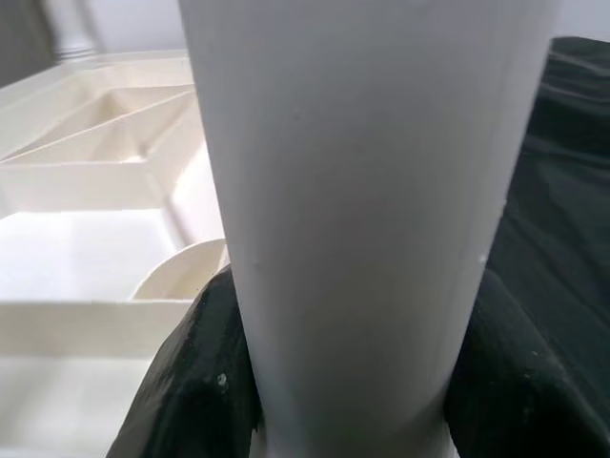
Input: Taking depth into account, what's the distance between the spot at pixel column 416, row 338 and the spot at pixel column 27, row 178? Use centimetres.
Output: 29.1 cm
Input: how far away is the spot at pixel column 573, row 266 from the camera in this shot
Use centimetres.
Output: 16.9 cm
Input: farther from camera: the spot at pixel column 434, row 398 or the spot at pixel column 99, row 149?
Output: the spot at pixel column 99, row 149
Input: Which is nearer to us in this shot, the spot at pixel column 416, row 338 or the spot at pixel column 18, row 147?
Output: the spot at pixel column 416, row 338
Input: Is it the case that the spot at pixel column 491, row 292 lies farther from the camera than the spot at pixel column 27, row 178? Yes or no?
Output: no
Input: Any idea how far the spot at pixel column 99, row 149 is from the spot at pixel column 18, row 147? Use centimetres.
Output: 6.6 cm
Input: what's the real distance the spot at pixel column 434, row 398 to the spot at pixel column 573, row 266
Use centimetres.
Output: 14.8 cm
